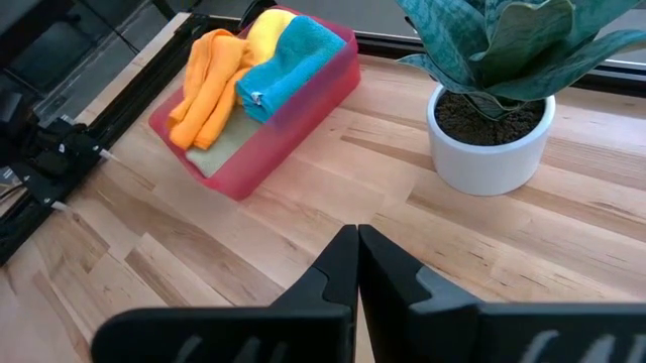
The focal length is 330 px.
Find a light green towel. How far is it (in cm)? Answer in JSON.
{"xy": [224, 146], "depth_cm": 40.7}
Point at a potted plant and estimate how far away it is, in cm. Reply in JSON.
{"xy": [493, 120], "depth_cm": 27.1}
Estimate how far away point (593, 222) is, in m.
0.267
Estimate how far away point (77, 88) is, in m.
3.110
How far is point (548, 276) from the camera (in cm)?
25.9
